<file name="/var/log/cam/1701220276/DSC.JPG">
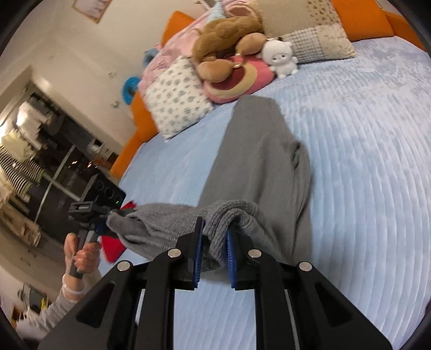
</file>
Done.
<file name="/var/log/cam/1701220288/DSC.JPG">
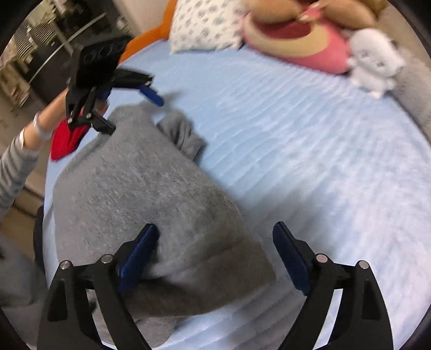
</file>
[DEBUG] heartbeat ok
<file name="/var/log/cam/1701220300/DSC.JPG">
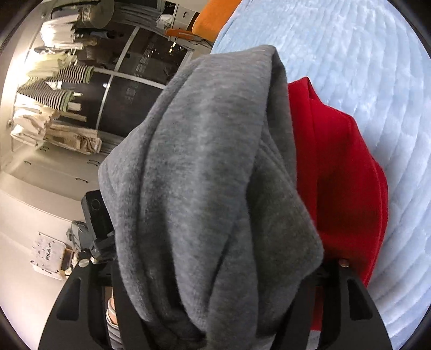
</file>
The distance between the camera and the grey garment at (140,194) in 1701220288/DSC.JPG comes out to 0.126 m.
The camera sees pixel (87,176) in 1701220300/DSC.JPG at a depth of 1.535 m.
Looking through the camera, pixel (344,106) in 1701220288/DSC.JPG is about 0.210 m away.
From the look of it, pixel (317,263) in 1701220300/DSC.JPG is 0.045 m from the camera.
